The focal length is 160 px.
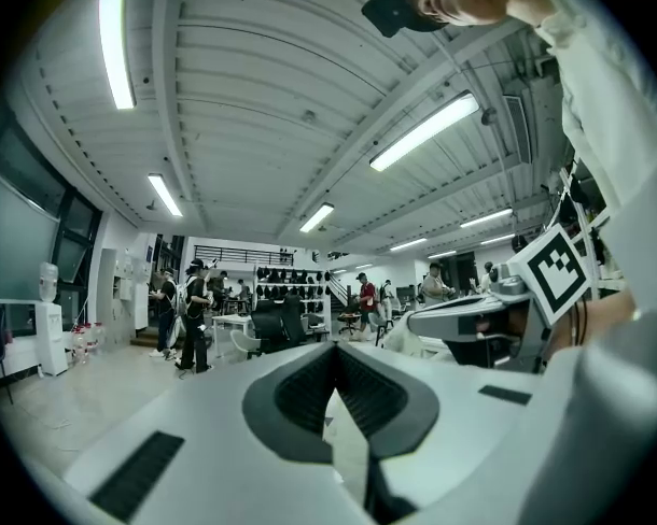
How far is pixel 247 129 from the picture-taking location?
52.70 inches

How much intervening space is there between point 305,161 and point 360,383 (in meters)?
2.334

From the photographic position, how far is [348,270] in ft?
16.394

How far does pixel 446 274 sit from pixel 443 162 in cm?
411.2

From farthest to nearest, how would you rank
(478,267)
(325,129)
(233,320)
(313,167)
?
(478,267) > (233,320) > (313,167) > (325,129)

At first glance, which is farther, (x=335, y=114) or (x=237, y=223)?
(x=237, y=223)

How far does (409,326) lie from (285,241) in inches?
175.56

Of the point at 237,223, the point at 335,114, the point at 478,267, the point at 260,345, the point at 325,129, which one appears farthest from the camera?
the point at 478,267

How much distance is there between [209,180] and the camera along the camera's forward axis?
2013 millimetres

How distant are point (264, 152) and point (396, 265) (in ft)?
14.949

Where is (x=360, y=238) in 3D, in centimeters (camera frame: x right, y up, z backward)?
(91.2, 69.8, -457.4)

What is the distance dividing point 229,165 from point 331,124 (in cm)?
142.7

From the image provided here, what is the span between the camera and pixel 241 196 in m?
2.546

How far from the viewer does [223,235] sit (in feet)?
12.332

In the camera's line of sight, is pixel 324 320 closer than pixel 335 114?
No

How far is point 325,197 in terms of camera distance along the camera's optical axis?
2763mm

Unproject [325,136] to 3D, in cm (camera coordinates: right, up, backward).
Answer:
(-3.2, 141.0, -153.6)

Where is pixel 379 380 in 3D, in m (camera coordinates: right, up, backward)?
(0.024, -0.057, -0.066)

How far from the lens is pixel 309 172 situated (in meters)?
2.139

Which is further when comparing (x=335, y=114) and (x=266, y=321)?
(x=266, y=321)

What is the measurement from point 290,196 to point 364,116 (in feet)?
5.849

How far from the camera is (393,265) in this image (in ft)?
16.111

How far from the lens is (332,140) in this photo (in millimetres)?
1599
